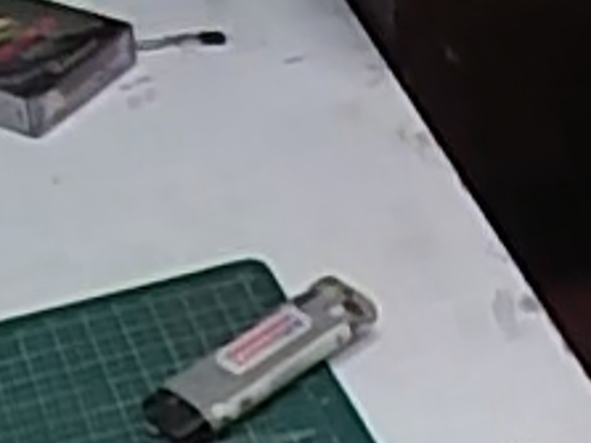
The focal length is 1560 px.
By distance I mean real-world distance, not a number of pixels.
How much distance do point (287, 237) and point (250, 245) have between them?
0.012 meters

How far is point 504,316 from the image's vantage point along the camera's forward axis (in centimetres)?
46.5

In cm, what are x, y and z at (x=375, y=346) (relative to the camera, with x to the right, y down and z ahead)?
(2.3, 3.6, 44.9)

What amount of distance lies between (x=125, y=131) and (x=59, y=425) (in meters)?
0.156

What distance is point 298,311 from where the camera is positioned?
0.446m

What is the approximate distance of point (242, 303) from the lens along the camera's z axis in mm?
464

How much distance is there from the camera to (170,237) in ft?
1.626

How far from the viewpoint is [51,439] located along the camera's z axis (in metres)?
0.424

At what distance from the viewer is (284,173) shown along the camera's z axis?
1.733 feet

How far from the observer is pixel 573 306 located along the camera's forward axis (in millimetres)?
1046

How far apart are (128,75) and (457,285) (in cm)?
17.1

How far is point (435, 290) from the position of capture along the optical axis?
1.544ft

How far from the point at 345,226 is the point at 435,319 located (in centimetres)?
4.8

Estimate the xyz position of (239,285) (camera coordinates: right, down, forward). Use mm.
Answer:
(-17, 19, 471)

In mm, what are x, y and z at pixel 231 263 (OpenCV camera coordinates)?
(-20, 13, 482)

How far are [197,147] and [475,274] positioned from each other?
4.76 inches

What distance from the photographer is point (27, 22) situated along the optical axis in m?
0.601

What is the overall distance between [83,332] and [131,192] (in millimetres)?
75
